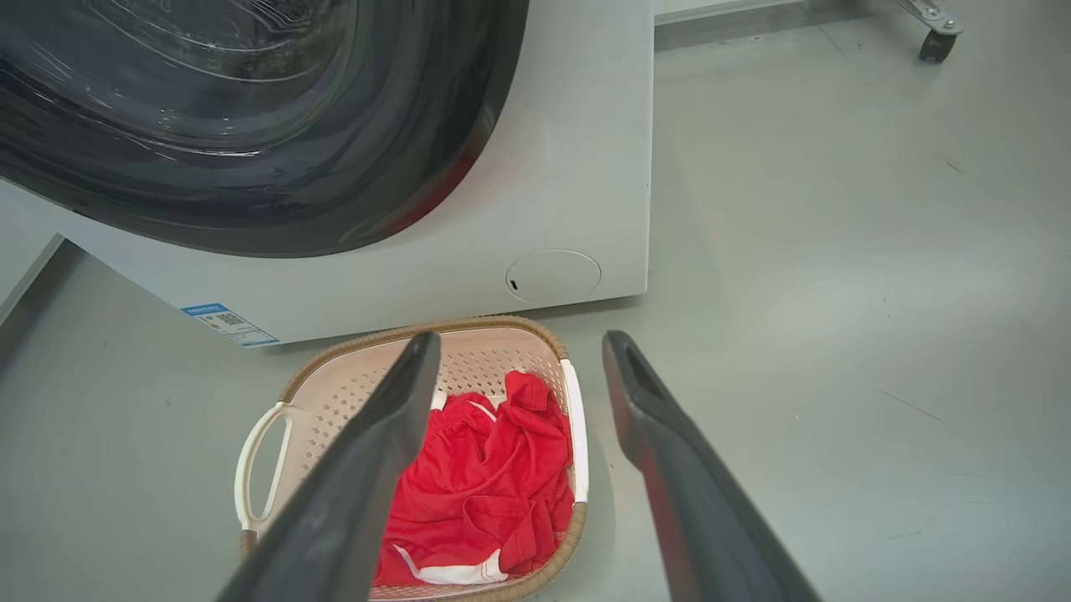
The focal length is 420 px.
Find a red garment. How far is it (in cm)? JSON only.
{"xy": [485, 494], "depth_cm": 39.2}
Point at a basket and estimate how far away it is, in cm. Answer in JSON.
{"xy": [492, 345], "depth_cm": 42.2}
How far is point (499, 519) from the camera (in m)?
0.379
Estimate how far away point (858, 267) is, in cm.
50.1
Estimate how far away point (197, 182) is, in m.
0.340
